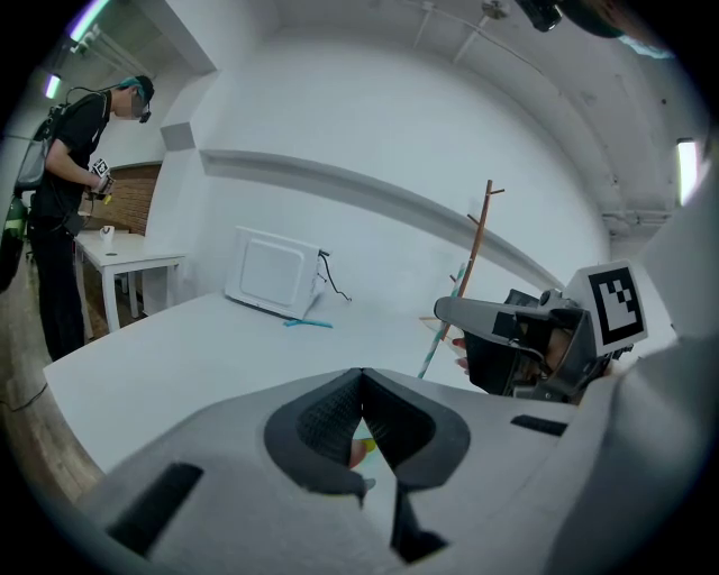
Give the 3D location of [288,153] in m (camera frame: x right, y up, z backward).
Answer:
(-0.426, 0.793, -0.816)

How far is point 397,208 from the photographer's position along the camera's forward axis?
3.515ft

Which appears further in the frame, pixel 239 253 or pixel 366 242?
pixel 366 242

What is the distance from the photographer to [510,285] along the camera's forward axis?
1196 millimetres

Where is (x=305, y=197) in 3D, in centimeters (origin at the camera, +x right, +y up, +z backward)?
(-36.1, 58.9, -102.0)

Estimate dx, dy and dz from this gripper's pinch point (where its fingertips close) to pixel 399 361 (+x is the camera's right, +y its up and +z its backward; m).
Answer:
(0.115, -0.181, -0.383)

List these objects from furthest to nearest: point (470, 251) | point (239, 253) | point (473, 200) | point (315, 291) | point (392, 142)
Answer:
point (470, 251) > point (473, 200) > point (392, 142) > point (315, 291) > point (239, 253)

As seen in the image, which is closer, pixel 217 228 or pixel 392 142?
pixel 392 142

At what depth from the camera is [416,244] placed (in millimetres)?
1117

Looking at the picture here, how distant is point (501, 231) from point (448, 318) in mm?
1327

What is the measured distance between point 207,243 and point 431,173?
1.655m

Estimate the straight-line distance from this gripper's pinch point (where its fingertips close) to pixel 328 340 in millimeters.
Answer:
414

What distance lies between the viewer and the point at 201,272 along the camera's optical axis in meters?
1.041

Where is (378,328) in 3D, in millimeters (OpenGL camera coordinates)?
(79, -184, -712)

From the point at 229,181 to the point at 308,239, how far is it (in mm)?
788

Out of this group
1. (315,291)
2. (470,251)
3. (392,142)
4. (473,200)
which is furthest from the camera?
(470,251)

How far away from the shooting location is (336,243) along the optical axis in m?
1.082

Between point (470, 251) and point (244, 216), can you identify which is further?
point (470, 251)

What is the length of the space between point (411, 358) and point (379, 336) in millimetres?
154

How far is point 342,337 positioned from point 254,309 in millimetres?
312

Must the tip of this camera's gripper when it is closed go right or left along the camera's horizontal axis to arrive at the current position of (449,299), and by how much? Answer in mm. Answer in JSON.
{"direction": "right", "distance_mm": 78}

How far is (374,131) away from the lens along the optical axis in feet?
2.718

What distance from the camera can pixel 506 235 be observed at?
0.989 meters

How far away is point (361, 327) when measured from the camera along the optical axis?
673mm

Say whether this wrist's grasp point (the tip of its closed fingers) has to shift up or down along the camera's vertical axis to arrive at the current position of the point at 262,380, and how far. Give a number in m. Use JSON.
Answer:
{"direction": "down", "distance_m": 0.125}

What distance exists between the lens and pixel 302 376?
31.8cm

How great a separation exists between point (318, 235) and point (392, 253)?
1.660 feet
